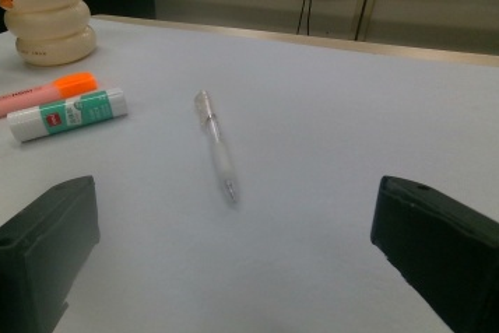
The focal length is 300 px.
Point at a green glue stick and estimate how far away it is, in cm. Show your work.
Pixel: (62, 115)
Opposite edges: (11, 128), (123, 100)
Apparent size = √((123 − 11)² + (128 − 100)²) = 115 px
Real size ≈ 9.3 cm
Depth = focal length × real size / apparent size = 300 × 9.3 / 115 = 24.3 cm
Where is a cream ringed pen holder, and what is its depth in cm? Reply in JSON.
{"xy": [46, 23], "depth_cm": 35.5}
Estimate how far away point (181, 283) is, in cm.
15.2
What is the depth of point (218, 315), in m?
0.139
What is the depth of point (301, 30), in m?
1.397
